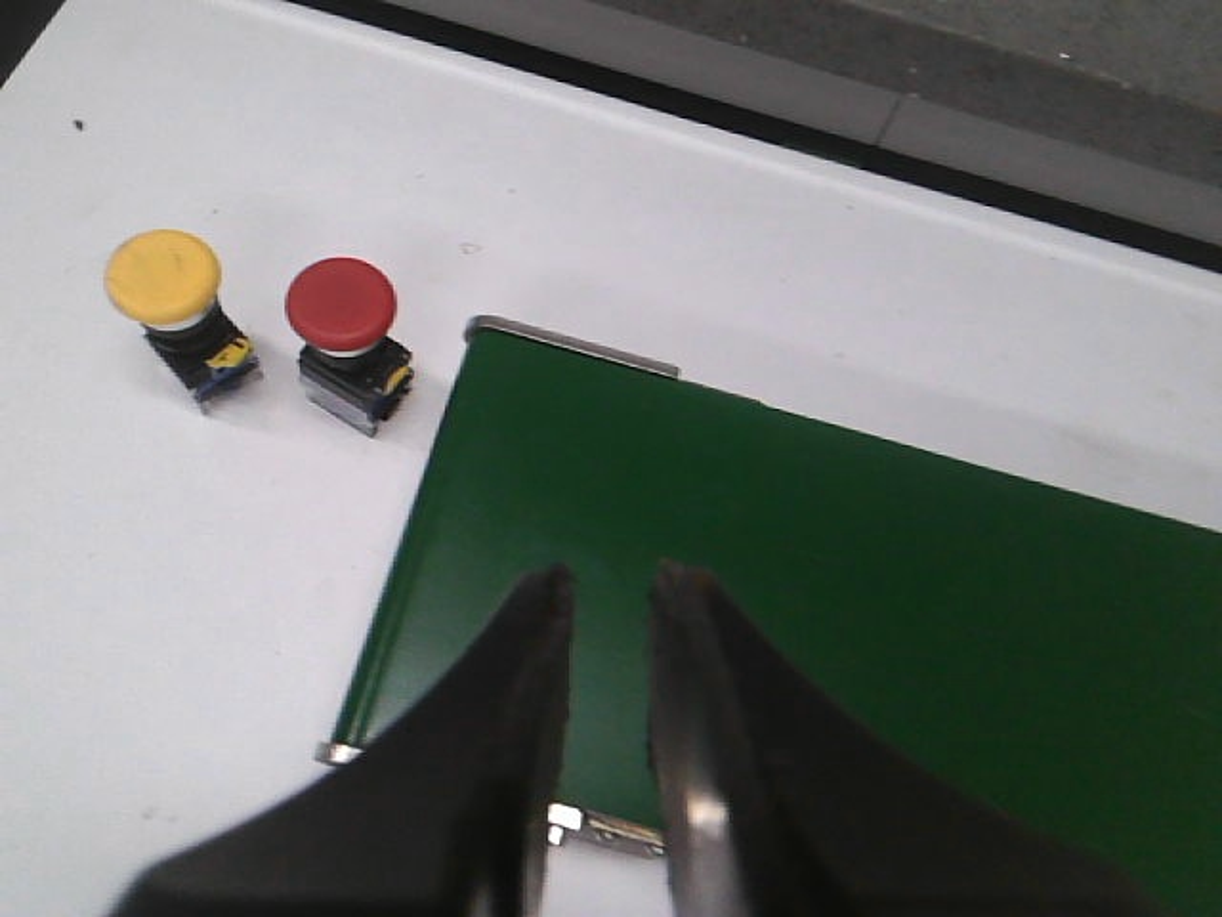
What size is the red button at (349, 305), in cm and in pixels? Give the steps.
Physical size ≈ 3.7 cm
Edge pixels: (287, 305), (394, 305)
Apparent size = 394 − 287 = 107 px
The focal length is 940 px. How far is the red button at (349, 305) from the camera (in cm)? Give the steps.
Distance from the camera = focal length × physical size ÷ apparent size = 940 × 3.7 ÷ 107 = 32.5 cm
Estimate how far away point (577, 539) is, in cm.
31.7
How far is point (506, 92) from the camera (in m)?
0.485
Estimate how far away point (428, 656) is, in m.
0.293
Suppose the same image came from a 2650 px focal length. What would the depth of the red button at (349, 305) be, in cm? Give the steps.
Distance from the camera = focal length × physical size ÷ apparent size = 2650 × 3.7 ÷ 107 = 91.6 cm
